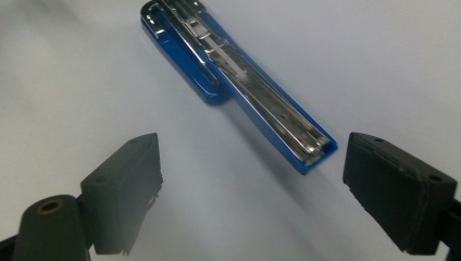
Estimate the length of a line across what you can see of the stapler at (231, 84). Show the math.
Actual size ≈ 4.4 cm
Edge pixels: (212, 103), (255, 62)
Size in pixels = √((255 − 212)² + (103 − 62)²) = 59 px
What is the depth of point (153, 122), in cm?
18.2
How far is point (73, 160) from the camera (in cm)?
17.4
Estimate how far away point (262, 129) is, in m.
0.144
